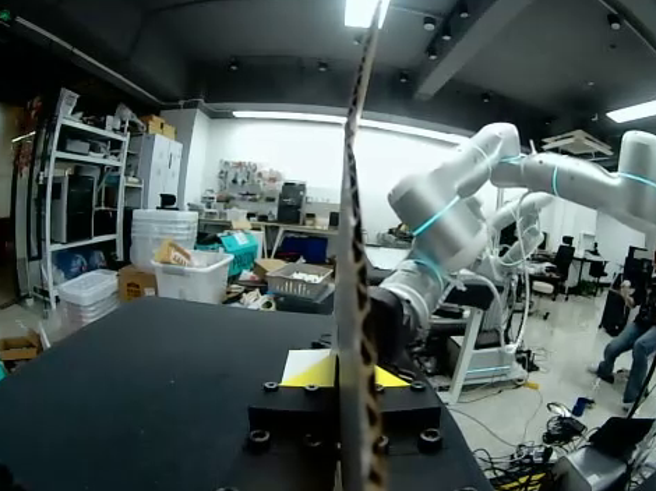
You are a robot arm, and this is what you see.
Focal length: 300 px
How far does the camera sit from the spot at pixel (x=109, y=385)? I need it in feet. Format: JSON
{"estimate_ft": 1.0}
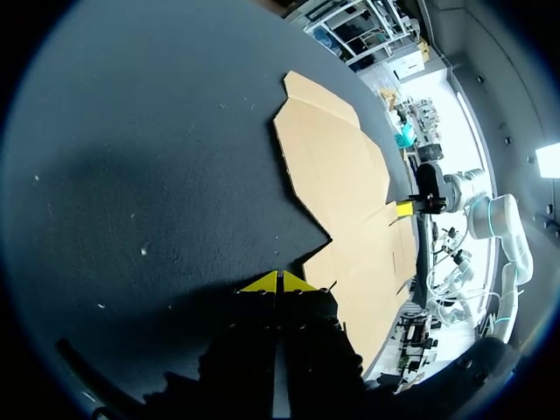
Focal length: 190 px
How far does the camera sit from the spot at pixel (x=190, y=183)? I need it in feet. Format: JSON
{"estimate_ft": 0.3}
